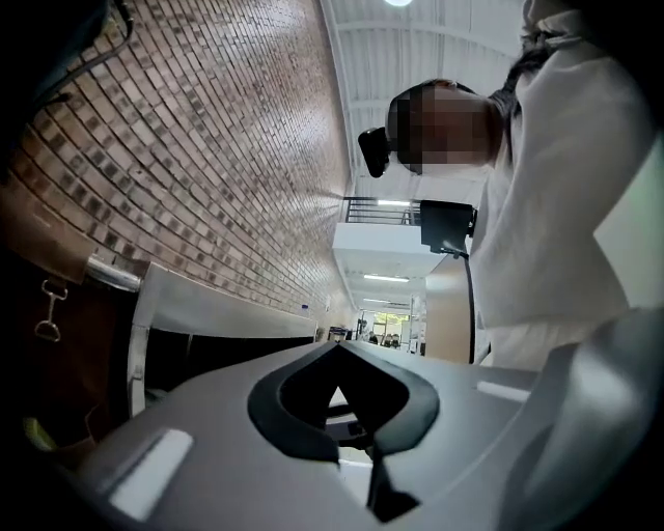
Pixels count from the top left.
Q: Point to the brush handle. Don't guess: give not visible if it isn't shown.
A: not visible
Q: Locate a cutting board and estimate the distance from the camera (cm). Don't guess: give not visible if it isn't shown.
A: not visible
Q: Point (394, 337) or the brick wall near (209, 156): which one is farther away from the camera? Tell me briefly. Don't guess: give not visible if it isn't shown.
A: Point (394, 337), I'd say.
